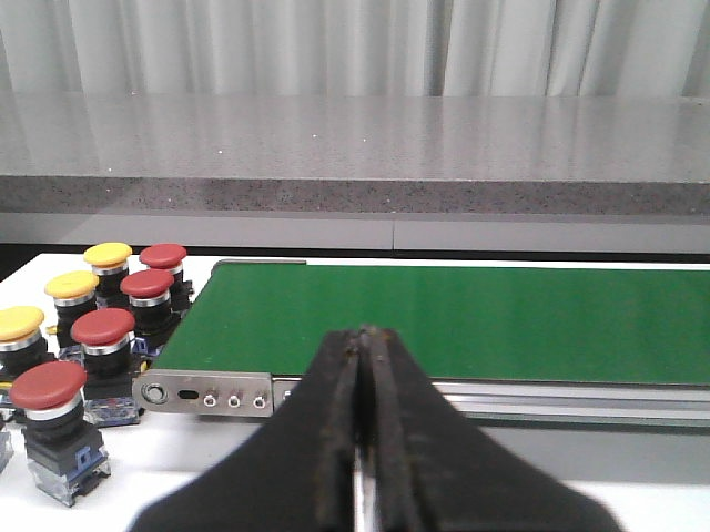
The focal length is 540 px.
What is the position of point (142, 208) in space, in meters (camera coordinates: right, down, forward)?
(-0.241, -0.037, 0.617)

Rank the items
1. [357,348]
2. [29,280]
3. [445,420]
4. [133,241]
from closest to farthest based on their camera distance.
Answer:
[445,420]
[357,348]
[29,280]
[133,241]

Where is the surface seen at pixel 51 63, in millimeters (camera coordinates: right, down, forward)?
(-602, -352, 1085)

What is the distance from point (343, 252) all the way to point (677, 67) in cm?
93.3

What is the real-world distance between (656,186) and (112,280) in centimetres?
53.7

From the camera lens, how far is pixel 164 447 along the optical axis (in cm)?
35.9

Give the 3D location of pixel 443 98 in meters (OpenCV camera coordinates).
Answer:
(0.170, -0.280, 1.062)

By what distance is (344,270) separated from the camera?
0.44 m

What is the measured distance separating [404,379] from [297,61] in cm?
106.9

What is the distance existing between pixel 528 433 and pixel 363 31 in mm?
961

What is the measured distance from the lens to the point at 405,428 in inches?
2.99

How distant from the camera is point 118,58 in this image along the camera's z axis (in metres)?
1.09

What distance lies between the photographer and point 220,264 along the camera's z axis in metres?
0.45

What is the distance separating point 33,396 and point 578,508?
0.31m

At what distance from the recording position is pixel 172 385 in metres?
0.32

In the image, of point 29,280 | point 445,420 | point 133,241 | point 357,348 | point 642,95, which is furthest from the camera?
point 642,95

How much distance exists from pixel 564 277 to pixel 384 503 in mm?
388

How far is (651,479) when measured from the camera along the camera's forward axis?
1.088ft

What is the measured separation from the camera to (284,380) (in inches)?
12.39

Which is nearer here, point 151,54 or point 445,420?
point 445,420

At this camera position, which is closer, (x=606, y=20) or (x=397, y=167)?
(x=397, y=167)

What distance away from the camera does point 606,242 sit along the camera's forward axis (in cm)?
61.2
